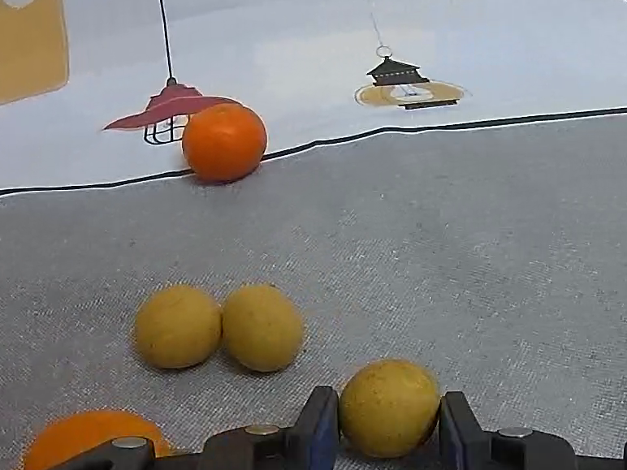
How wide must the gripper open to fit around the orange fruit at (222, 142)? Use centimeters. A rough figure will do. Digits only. 4
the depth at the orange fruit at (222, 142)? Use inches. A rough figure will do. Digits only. 10
